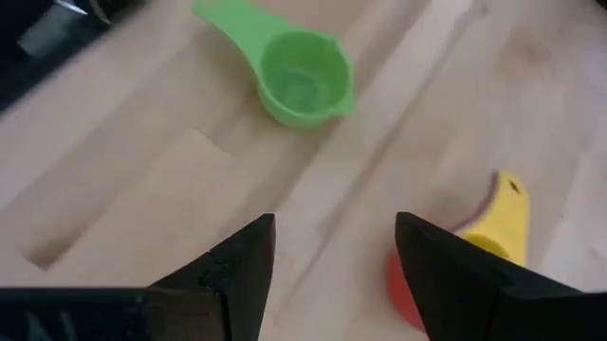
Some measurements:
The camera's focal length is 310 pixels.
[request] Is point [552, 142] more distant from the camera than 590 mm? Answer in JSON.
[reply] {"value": false}
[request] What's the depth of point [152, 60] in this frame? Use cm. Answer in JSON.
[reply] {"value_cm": 23.8}
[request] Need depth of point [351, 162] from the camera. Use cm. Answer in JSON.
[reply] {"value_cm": 26.2}
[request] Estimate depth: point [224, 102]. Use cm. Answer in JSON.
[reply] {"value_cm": 24.5}
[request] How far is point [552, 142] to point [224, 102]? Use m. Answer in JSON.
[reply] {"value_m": 0.341}
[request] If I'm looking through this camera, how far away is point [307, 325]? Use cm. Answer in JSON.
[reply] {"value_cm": 22.4}
